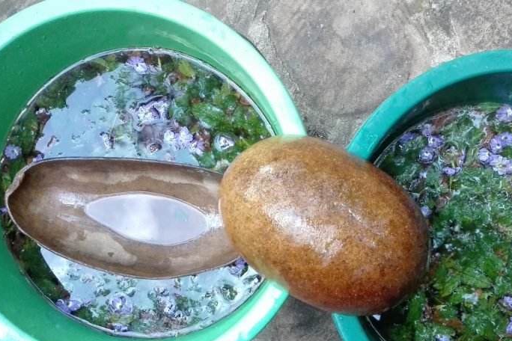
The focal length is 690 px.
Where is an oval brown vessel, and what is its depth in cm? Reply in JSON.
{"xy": [97, 243], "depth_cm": 73.1}
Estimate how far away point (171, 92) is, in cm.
76.4
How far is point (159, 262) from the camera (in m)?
0.74
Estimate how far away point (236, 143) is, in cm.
75.4
